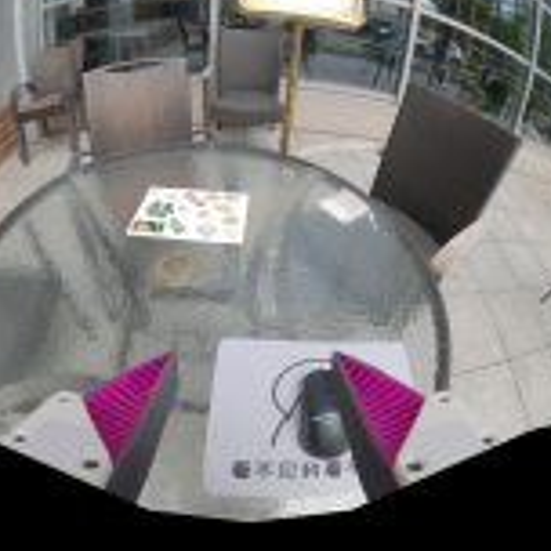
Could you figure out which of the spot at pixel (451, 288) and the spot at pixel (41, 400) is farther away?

The spot at pixel (451, 288)

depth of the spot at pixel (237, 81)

2134 mm

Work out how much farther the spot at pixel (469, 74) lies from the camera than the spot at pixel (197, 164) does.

1707 mm

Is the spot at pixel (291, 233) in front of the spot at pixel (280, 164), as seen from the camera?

Yes

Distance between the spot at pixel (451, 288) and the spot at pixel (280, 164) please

1349 mm

